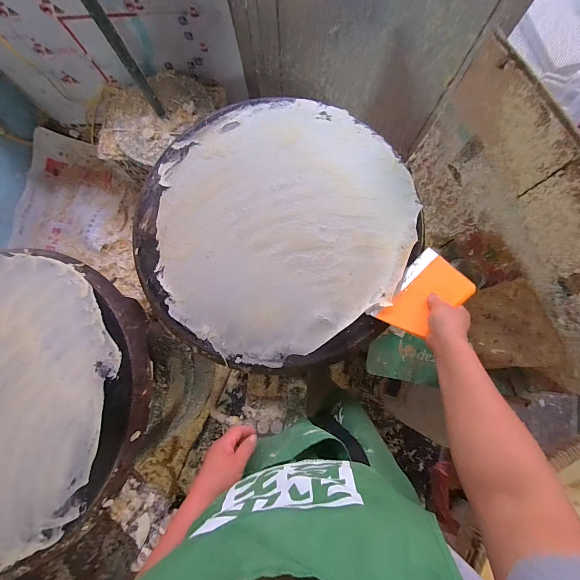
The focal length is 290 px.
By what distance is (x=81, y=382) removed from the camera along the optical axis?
59.5cm

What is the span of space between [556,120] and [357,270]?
16.07 inches

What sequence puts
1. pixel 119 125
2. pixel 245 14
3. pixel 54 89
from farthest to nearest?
pixel 54 89
pixel 119 125
pixel 245 14

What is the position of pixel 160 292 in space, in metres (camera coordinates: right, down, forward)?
(-0.277, 0.005, 0.626)

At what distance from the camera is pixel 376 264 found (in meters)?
0.620

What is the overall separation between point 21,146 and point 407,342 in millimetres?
1951

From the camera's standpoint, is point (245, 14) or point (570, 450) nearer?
point (570, 450)

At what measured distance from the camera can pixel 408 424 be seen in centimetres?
124.4

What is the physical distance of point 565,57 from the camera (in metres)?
1.824

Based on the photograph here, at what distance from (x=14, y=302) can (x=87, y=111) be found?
126.7 centimetres

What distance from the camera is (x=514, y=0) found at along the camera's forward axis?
773mm

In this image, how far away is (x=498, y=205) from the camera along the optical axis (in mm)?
661

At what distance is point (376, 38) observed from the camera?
0.980 metres

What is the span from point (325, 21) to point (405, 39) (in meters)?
0.273

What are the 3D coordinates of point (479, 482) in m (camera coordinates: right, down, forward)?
(0.210, 0.214, 0.325)

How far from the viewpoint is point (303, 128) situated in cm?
69.8

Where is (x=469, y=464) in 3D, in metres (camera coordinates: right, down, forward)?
(0.213, 0.206, 0.347)

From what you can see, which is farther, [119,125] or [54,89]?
[54,89]

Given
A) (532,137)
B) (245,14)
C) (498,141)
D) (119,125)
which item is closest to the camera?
(532,137)

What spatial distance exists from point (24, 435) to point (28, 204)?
141.1 cm

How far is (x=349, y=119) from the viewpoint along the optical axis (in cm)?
70.2

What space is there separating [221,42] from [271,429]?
135.9 centimetres
